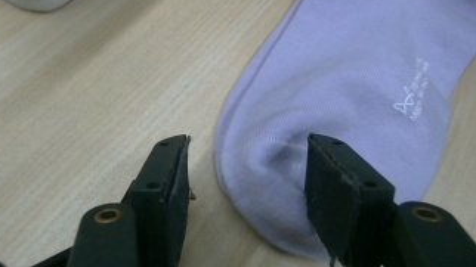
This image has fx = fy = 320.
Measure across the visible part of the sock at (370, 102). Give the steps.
True size: about 8.6 cm
Edge pixels: (262, 48), (444, 139)
Size in the image = sqrt((444 - 262)^2 + (139 - 48)^2) = 203 px
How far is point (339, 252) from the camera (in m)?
0.074
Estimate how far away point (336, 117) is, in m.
0.106
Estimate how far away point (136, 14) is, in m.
0.144
